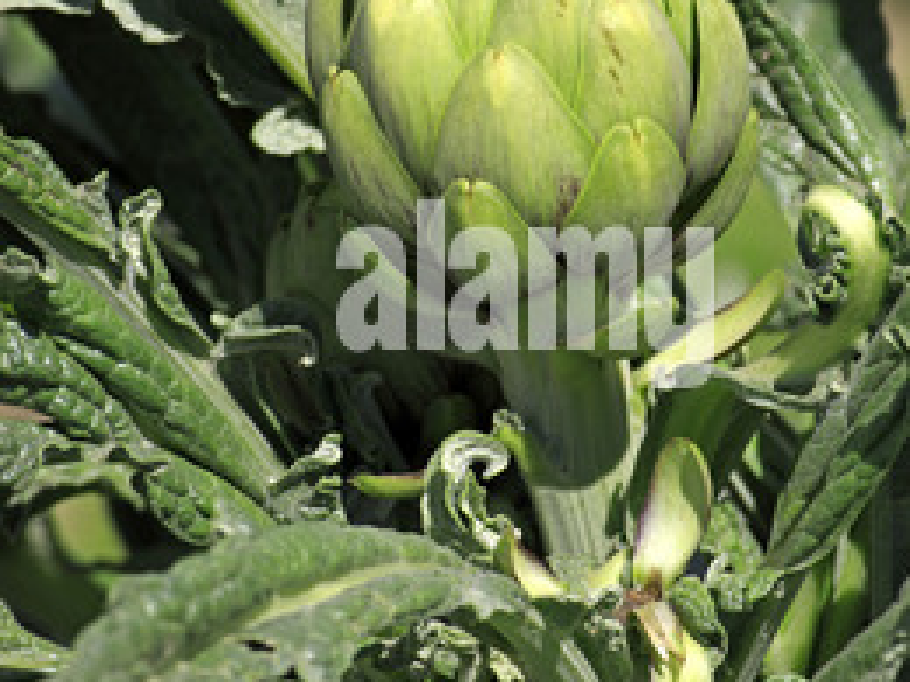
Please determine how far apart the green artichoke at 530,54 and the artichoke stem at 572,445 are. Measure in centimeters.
11.1
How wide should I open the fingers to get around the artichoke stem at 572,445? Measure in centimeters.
2.8
